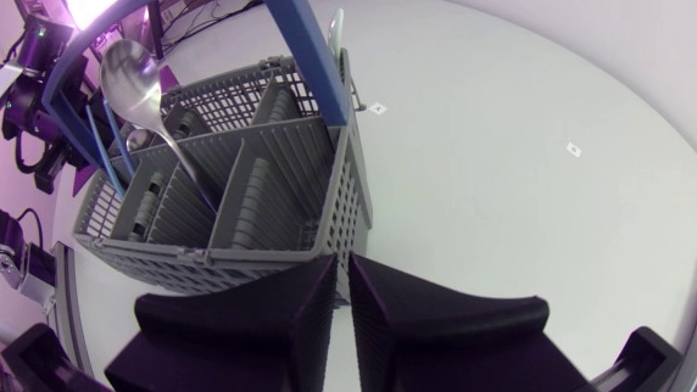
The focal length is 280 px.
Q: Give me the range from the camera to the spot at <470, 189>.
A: about 23.1cm
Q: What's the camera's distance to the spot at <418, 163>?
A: about 25.6cm
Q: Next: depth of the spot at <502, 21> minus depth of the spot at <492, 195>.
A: about 16.9cm
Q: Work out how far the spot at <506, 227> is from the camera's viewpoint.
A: about 20.6cm
